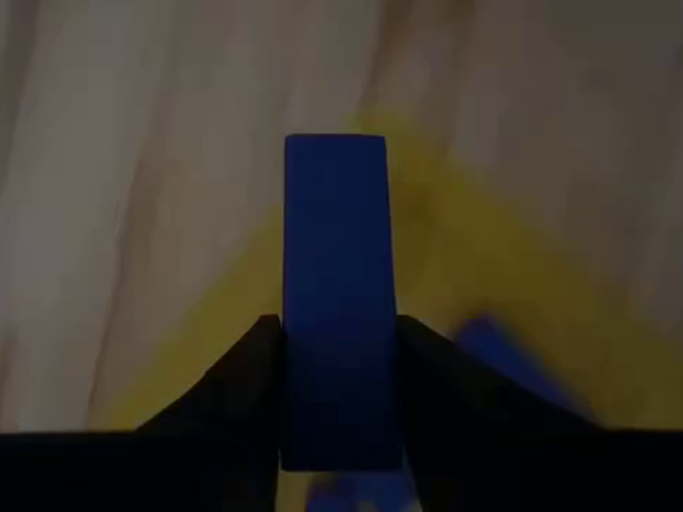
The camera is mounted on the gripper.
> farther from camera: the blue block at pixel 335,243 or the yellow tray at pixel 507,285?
yellow tray
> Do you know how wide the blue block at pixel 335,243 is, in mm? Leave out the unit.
24
